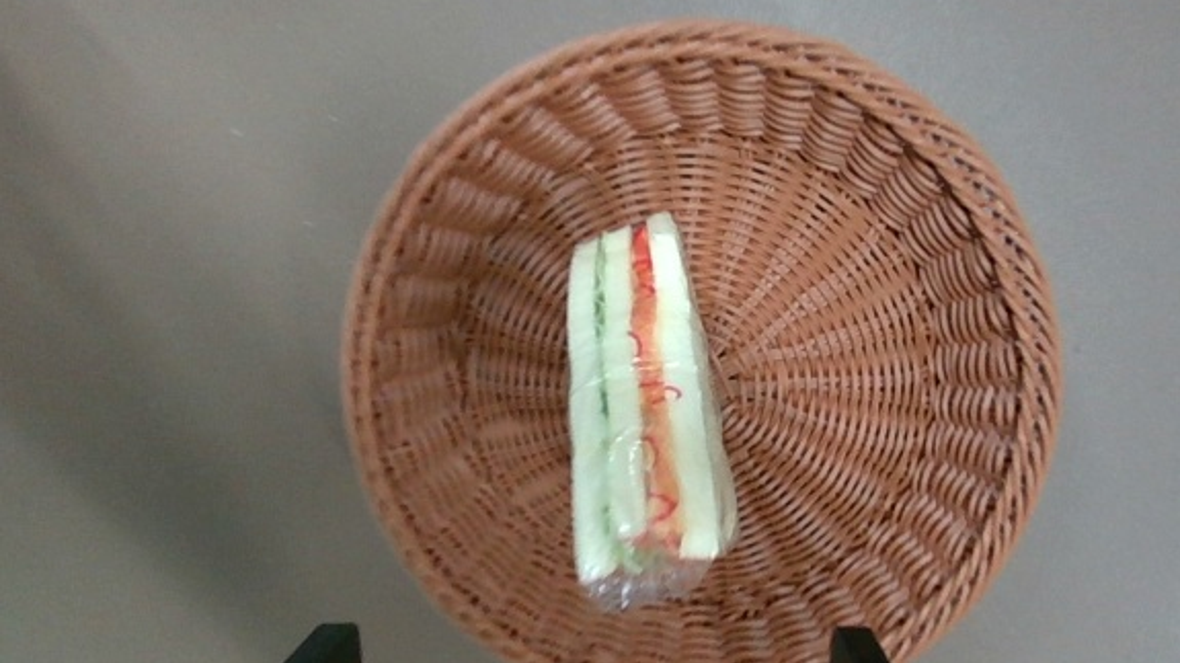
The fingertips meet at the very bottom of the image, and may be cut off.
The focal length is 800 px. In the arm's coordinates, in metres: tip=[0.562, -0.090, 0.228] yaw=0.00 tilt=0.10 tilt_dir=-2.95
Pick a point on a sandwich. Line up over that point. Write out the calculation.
Sandwich: pixel (645, 415)
Spot straight below the gripper: (655, 476)
Error right in the image ~ -0.005 m
Error up in the image ~ 0.017 m
Image right, in the arm's axes = (cos(yaw), sin(yaw)) = (cos(0.00), sin(0.00)) = (1.000, 0.000)
Image up, in the arm's axes = (-sin(yaw), cos(yaw)) = (0.000, 1.000)
Move = error right * image right + error up * image up = -0.005 * (1.000, 0.000) + 0.017 * (0.000, 1.000) = (-0.005, 0.017) m
Goal = tip + move = (0.562, -0.090) + (-0.005, 0.017) = (0.557, -0.073) m
Length of the move = sqrt((-0.005)**2 + 0.017**2) = 0.018 m
Lined up before moving (within 0.02 m)? 0.018 < 0.02, so yes
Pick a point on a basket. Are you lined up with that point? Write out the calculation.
Basket: pixel (903, 310)
Spot straight below the gripper: (655, 476)
Error right in the image ~ 0.101 m
Error up in the image ~ 0.047 m
Image right, in the arm's axes = (cos(yaw), sin(yaw)) = (cos(0.00), sin(0.00)) = (1.000, 0.000)
Image up, in the arm's axes = (-sin(yaw), cos(yaw)) = (0.000, 1.000)
Move = error right * image right + error up * image up = 0.101 * (1.000, 0.000) + 0.047 * (0.000, 1.000) = (0.101, 0.047) m
Goal = tip + move = (0.562, -0.090) + (0.101, 0.047) = (0.663, -0.043) m
Length of the move = sqrt(0.101**2 + 0.047**2) = 0.111 m
Lined up (within 0.02 m)? 0.111 >= 0.02, so no
